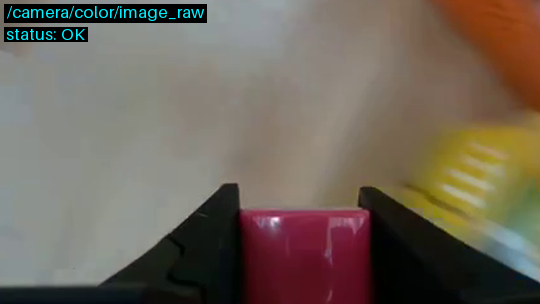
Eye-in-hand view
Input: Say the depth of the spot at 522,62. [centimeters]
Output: 17.6 centimeters
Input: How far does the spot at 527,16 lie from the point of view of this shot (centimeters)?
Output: 16.3 centimeters
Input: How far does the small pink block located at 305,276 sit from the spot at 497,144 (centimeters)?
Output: 13.4 centimeters
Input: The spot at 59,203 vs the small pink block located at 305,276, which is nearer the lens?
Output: The small pink block located at 305,276
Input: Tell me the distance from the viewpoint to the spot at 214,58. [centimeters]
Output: 16.2 centimeters
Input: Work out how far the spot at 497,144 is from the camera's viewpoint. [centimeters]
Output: 17.8 centimeters
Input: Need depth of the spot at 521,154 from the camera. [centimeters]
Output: 16.1 centimeters
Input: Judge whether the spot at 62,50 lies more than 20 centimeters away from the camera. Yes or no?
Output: No
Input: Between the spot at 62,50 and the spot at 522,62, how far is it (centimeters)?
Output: 18.4 centimeters
